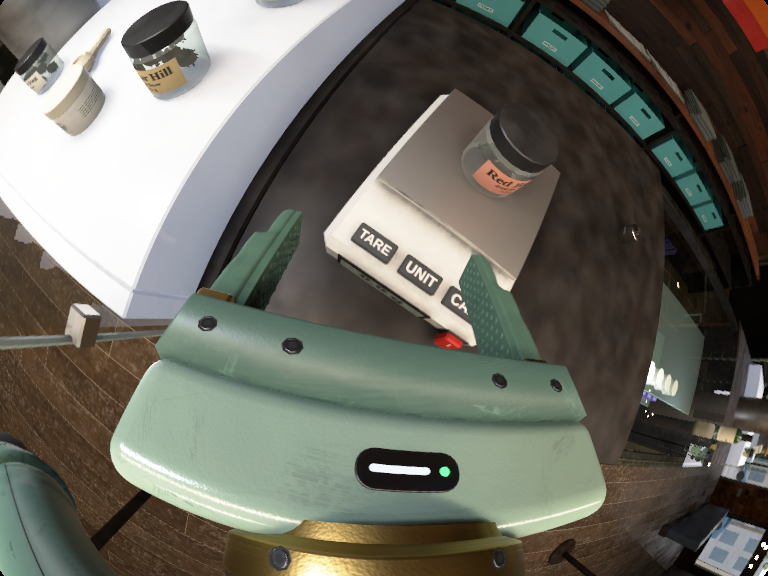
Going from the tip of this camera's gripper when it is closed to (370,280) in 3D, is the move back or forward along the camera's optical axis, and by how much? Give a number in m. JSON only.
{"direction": "forward", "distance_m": 0.089}

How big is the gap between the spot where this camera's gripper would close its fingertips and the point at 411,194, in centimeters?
9.5

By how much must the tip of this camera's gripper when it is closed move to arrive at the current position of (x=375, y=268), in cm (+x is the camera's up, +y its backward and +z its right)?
(-0.6, -7.9, -0.8)

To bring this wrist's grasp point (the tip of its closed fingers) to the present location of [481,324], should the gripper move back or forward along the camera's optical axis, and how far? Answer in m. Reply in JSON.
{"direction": "back", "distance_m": 0.027}

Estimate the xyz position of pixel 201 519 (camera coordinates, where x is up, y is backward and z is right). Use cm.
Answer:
(-137.3, -106.0, -108.2)

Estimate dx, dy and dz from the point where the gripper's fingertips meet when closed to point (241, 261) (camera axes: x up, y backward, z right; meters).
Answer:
(-0.012, 0.056, -0.053)

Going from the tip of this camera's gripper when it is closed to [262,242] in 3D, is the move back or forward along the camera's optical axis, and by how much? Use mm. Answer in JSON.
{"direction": "back", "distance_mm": 44}

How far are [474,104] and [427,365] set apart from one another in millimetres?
294

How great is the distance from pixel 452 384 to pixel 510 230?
217 millimetres

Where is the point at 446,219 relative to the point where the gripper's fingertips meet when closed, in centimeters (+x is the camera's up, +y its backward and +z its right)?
(3.5, -7.8, 5.1)

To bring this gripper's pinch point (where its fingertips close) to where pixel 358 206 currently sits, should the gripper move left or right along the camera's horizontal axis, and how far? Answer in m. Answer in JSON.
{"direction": "left", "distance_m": 0.022}

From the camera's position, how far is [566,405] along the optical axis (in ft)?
0.207

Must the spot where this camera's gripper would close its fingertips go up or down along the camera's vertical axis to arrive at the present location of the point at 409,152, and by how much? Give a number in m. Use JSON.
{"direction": "up", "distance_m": 0.096}

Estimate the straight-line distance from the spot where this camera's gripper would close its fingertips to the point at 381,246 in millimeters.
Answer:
76

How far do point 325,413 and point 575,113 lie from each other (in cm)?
58.3

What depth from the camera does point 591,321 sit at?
12.70 inches

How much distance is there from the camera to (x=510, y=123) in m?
0.171

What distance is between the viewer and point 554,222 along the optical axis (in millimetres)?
324

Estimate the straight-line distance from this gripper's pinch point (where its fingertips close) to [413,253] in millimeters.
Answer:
88

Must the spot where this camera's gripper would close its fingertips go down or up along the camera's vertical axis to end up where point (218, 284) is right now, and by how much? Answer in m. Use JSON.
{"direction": "down", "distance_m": 0.020}
